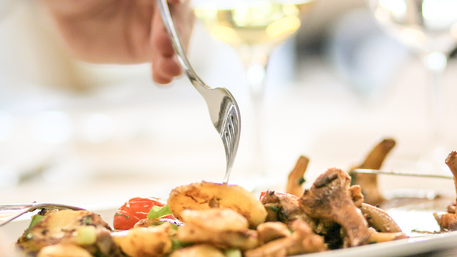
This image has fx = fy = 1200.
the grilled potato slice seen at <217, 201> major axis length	60 millimetres
